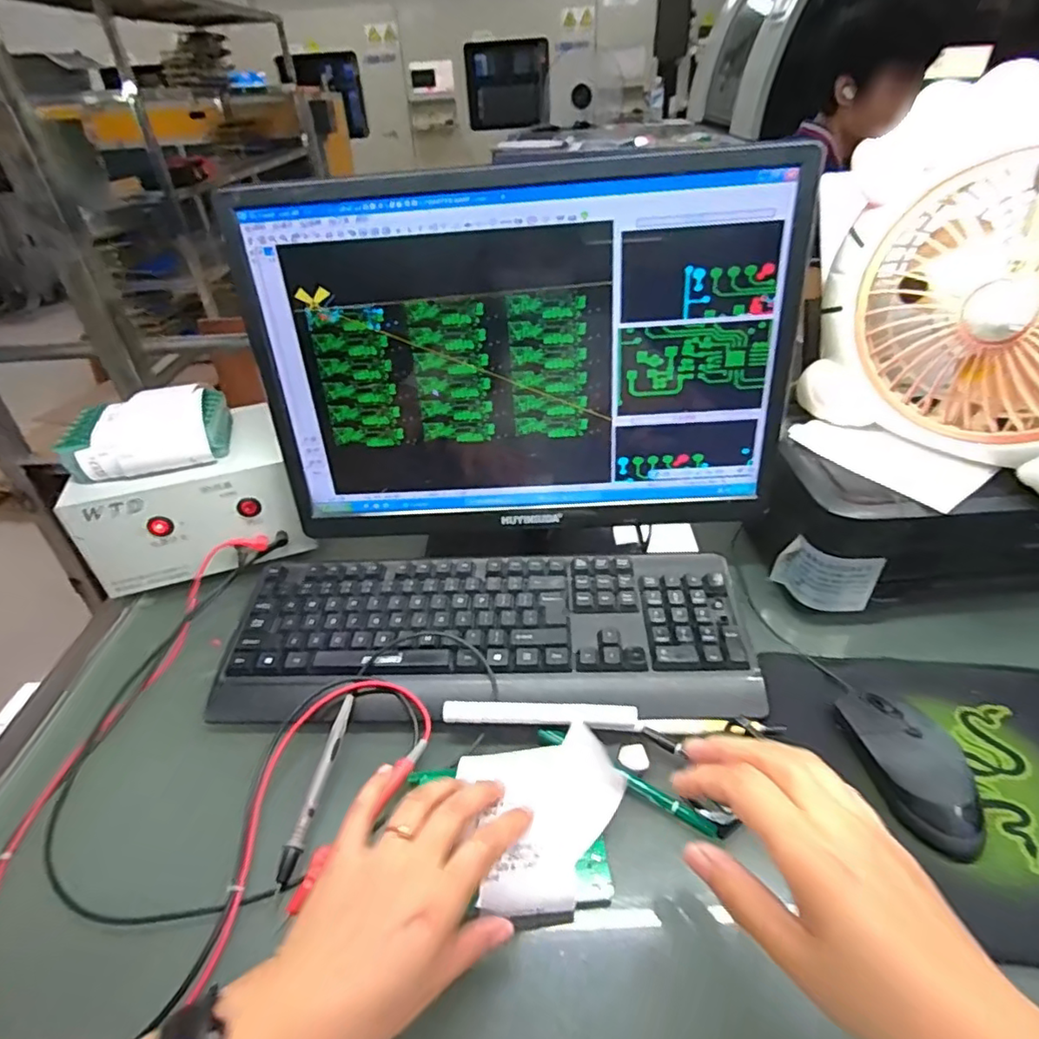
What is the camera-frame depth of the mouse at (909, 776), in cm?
39.2
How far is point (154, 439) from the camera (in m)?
0.533
